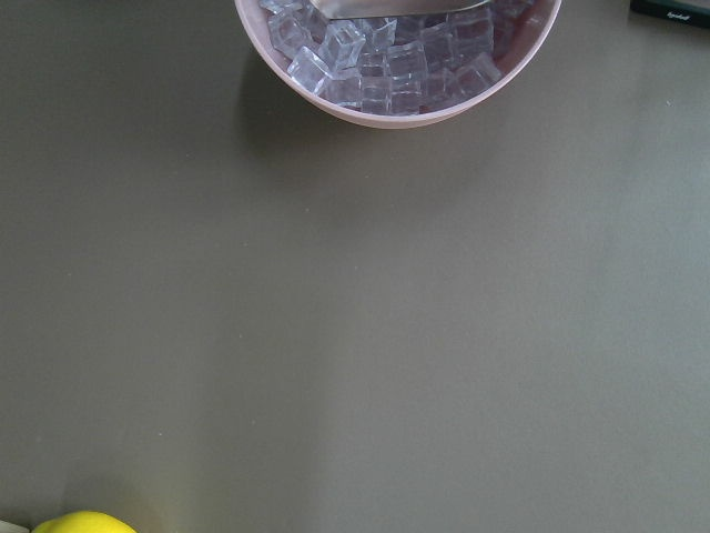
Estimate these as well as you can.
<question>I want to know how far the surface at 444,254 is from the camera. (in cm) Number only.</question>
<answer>39.2</answer>
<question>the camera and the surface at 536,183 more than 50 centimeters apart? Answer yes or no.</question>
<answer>No.</answer>
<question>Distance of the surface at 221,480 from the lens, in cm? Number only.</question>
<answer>38.8</answer>
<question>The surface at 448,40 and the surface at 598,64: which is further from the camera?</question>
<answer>surface at 598,64</answer>
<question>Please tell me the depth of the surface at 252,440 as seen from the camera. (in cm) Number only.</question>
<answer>38.9</answer>
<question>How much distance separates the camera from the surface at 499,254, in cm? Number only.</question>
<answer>39.1</answer>
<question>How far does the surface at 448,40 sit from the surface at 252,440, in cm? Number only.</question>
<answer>31.9</answer>
